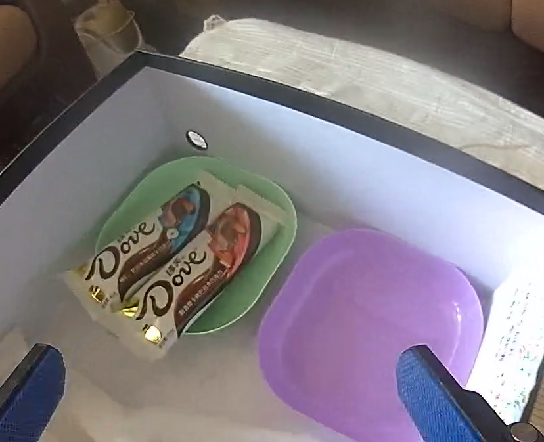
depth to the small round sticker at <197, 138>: 11 inches.
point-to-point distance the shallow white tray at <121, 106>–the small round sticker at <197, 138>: 2 inches.
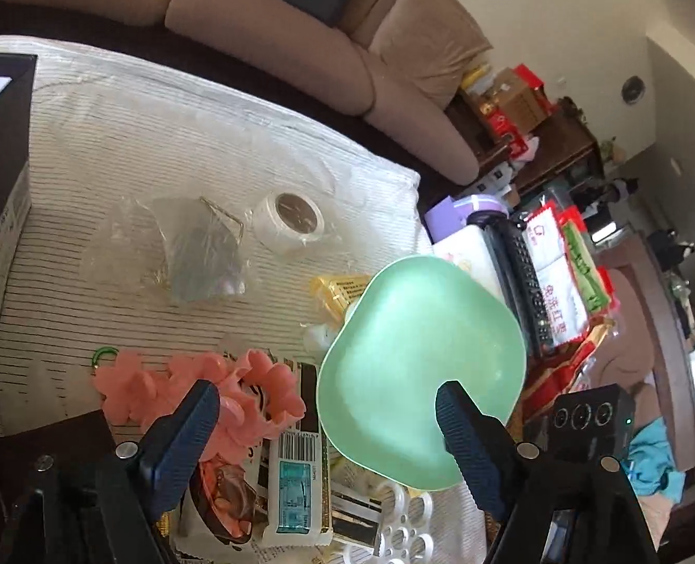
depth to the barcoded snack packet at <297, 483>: 6 inches.
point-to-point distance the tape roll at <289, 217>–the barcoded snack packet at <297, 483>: 8 inches.
